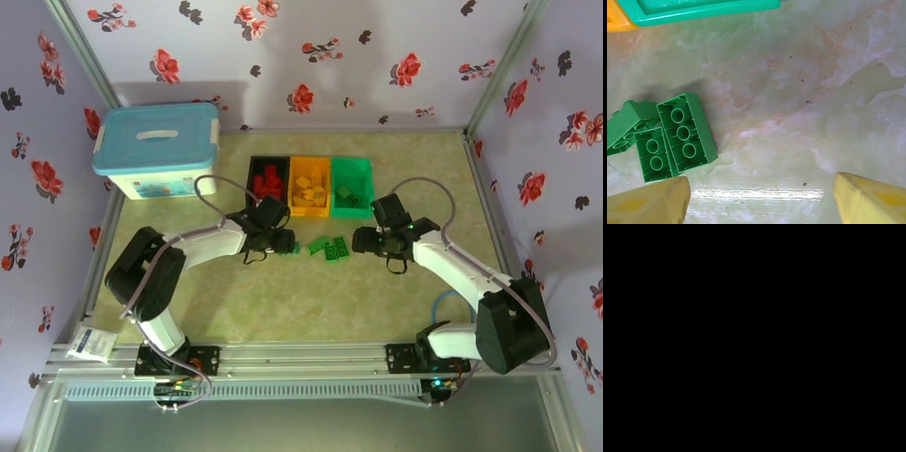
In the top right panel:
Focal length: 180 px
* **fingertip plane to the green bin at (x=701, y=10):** 86 mm.
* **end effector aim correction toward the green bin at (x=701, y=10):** 45 mm to the left, then 85 mm up.
